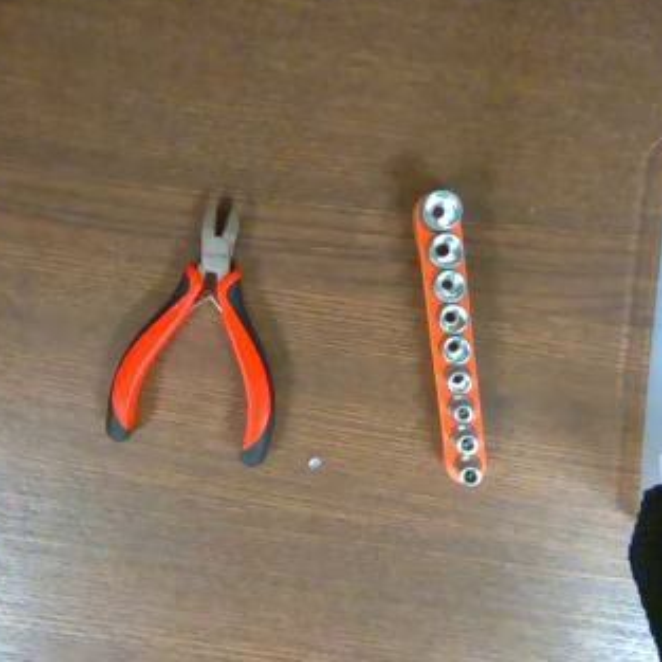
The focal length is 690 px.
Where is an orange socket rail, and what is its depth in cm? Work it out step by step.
Pixel: (440, 242)
Endpoints: (434, 191), (467, 485)
Size in the image = √((467 − 434)² + (485 − 191)²) = 296 px
True size ≈ 12.1 cm
Depth = focal length × true size ÷ size in the image = 690 × 12.1 ÷ 296 = 28.2 cm
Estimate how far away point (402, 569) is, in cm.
29.6
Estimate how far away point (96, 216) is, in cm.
29.9
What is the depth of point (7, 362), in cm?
30.2
